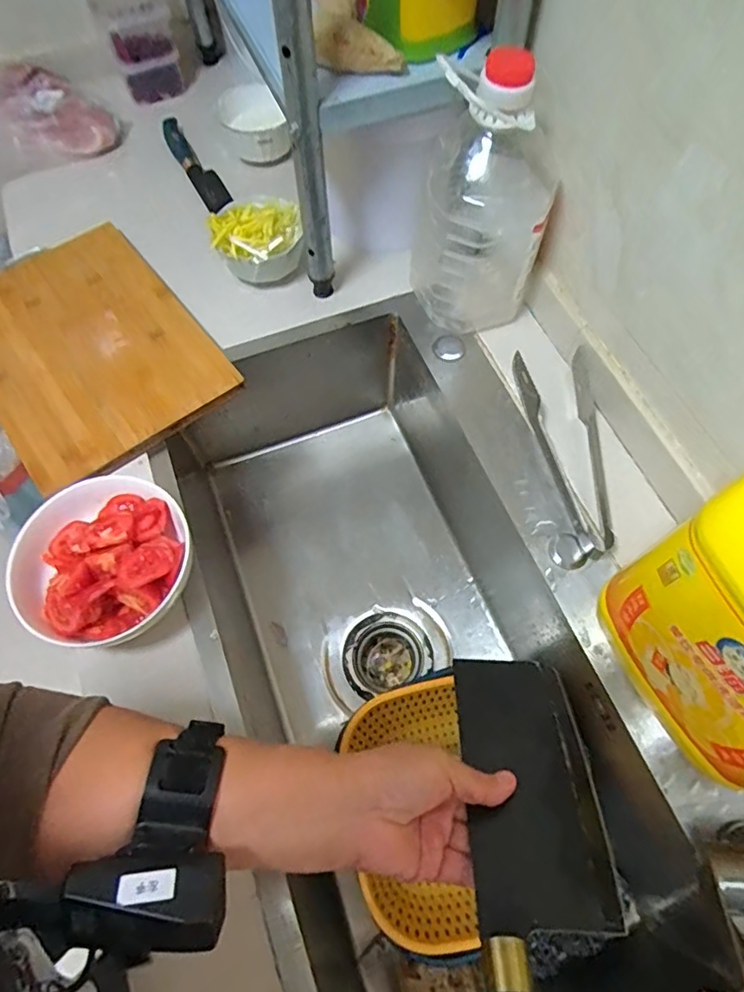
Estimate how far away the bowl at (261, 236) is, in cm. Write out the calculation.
Edge pixels: (208, 234), (303, 234)
True size ≈ 11.6 cm
Size in pixels = 303 - 208 = 95 px
Focal length ≈ 560 px
Depth = focal length · true size / size in pixels = 560 · 11.6 / 95 = 68.4 cm
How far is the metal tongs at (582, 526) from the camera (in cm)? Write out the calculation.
Edge pixels: (518, 352), (567, 570)
True size ≈ 23.2 cm
Size in pixels = √((567 - 518)² + (570 - 352)²) = 223 px
Depth = focal length · true size / size in pixels = 560 · 23.2 / 223 = 58.3 cm
